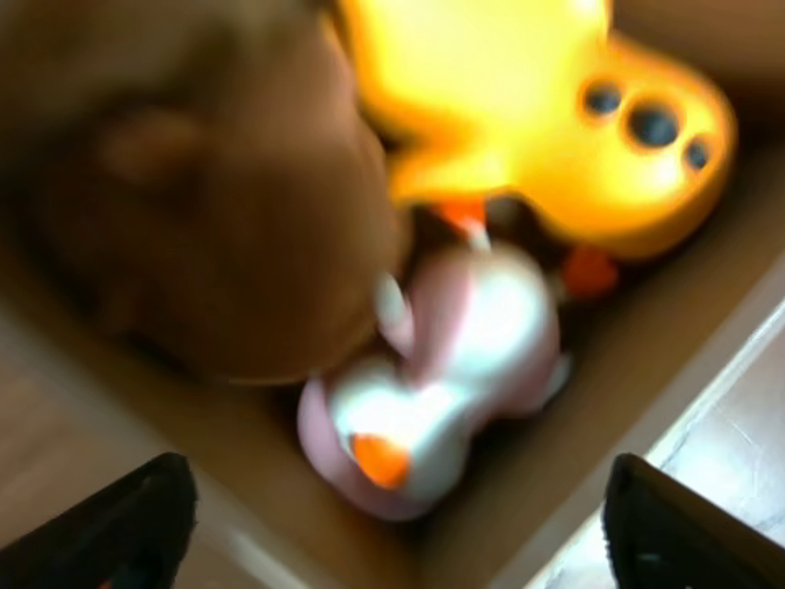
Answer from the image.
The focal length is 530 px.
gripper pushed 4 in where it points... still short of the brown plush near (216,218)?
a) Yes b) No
b)
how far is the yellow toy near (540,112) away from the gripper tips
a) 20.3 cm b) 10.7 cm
b)
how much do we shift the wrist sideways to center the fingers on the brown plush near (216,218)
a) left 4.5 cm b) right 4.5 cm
a)
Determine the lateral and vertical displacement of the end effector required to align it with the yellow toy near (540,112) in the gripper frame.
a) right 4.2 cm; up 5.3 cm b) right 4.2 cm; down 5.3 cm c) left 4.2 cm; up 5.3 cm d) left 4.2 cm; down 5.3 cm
a)
